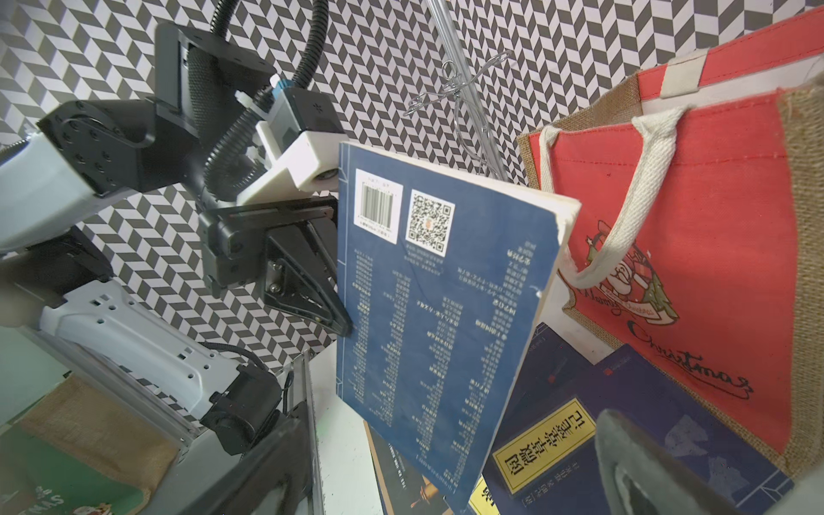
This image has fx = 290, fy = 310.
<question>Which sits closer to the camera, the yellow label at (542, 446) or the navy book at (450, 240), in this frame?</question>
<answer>The nearer one is the navy book.</answer>
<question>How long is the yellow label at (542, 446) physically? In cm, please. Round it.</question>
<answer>9 cm, roughly.</answer>
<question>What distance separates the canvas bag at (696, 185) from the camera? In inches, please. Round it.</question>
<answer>About 6 in from the camera.</answer>
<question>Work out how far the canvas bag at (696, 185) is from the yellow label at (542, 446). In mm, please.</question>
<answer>roughly 210 mm</answer>
